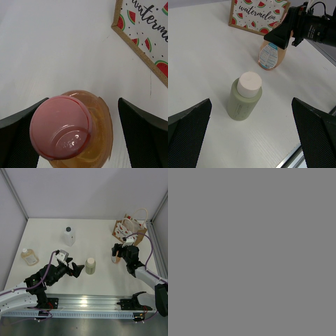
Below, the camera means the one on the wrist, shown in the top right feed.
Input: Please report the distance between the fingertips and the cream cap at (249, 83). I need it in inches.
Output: 4.1 inches
